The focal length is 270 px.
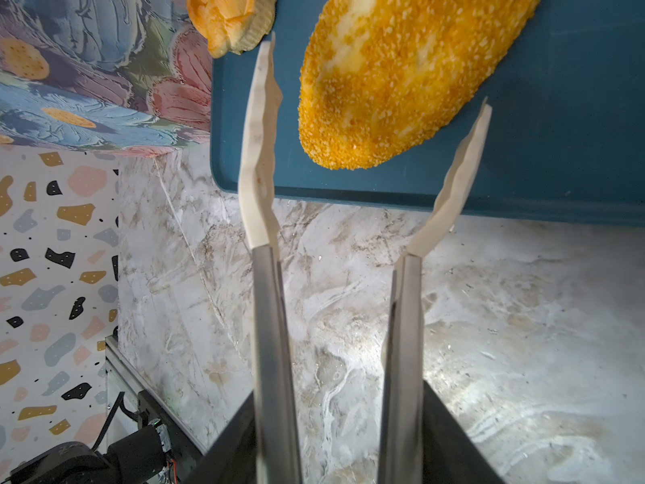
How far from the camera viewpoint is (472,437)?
0.520ft

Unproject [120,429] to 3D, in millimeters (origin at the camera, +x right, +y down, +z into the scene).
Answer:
(-407, 357, 588)

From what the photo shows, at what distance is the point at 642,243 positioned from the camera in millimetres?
110

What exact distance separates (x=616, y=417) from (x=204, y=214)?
1.260 feet

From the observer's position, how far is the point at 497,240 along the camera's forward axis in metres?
0.146

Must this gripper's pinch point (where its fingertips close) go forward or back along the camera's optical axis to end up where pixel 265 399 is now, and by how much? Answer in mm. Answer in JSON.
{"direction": "back", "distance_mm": 21}

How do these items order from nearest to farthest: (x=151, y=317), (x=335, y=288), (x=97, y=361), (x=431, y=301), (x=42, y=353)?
1. (x=431, y=301)
2. (x=335, y=288)
3. (x=151, y=317)
4. (x=42, y=353)
5. (x=97, y=361)

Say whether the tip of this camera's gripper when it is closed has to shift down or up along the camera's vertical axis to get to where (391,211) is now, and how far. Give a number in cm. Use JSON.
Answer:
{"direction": "up", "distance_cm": 6.9}

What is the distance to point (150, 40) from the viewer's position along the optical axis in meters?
0.258

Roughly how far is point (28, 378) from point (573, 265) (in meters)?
0.834

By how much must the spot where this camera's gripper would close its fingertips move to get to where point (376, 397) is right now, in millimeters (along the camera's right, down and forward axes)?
(35, 59, 106)

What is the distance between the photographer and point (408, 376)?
0.242 feet

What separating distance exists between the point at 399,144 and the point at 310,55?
6.8 centimetres

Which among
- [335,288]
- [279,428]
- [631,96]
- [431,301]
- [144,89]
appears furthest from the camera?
[144,89]

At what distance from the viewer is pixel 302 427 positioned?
251 mm

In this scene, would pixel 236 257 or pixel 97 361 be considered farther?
pixel 97 361

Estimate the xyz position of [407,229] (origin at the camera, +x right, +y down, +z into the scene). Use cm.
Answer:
(5.9, -0.8, 18.1)

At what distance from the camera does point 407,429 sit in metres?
0.069

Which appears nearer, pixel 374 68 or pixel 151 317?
pixel 374 68

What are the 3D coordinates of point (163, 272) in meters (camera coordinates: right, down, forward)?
(-0.239, 0.043, 0.434)

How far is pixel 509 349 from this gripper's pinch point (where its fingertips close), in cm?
11.1

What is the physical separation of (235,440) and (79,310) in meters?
0.714

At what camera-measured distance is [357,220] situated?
206 mm

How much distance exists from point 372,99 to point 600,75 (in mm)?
104

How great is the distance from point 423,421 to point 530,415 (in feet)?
0.373

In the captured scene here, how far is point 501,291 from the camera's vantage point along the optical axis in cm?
14.6

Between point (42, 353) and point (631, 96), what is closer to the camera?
point (631, 96)
